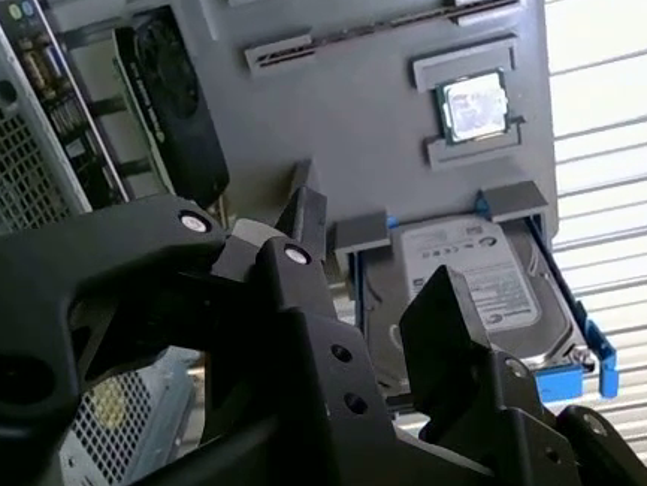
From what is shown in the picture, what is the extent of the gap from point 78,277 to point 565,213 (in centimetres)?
35.3

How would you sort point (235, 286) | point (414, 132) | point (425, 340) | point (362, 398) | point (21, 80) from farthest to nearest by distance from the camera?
point (414, 132)
point (21, 80)
point (425, 340)
point (235, 286)
point (362, 398)

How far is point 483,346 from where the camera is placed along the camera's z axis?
121mm

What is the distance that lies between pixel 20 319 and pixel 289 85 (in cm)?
28.8

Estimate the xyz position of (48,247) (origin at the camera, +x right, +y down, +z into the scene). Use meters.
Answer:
(-0.038, 0.001, 0.083)

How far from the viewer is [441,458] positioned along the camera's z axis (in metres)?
0.085

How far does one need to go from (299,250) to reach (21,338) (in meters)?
0.058

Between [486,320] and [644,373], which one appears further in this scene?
[644,373]

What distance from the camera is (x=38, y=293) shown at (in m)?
0.074

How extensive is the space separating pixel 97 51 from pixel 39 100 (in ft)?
0.180

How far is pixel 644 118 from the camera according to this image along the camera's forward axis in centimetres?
34.7

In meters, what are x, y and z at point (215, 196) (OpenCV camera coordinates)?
(-0.057, -0.024, 0.319)

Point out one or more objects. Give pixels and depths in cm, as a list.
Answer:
- black fan card (172, 82): 29.2 cm
- silver hard drive (486, 292): 29.5 cm

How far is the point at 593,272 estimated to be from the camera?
398mm

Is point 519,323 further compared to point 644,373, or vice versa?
point 644,373

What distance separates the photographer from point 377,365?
0.884 ft

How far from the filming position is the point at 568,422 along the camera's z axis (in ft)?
0.367

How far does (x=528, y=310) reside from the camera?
0.903ft
